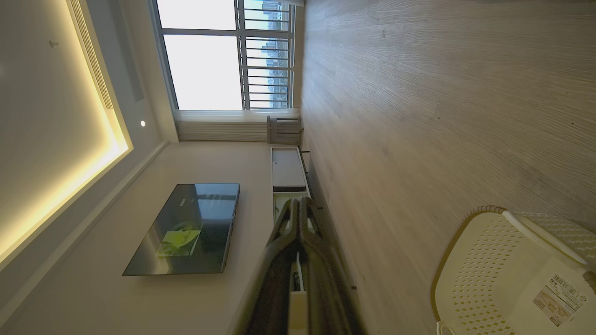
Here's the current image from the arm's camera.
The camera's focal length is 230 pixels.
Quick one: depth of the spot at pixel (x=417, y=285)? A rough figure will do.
81cm
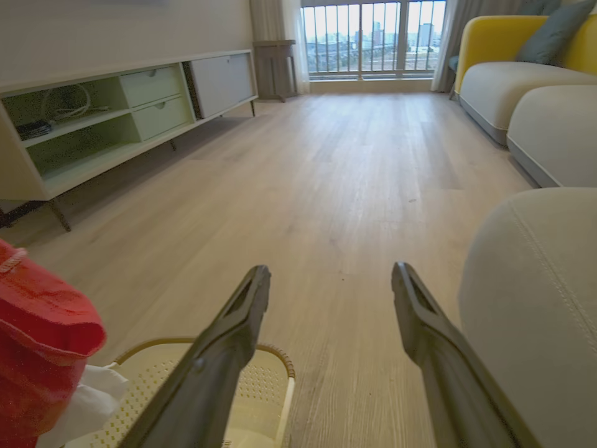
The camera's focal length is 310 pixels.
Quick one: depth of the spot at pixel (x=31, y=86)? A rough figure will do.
106cm
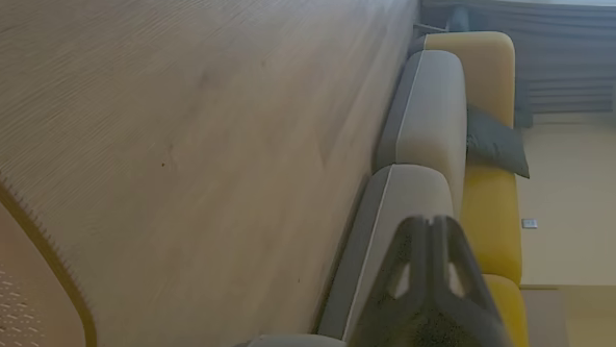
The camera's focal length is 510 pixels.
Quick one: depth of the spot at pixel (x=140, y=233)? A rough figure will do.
81cm
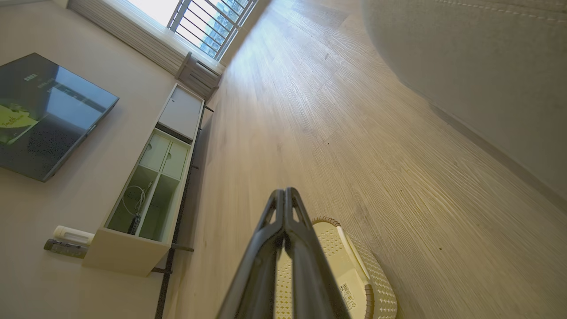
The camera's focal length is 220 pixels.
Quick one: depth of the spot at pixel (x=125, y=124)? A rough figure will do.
208cm
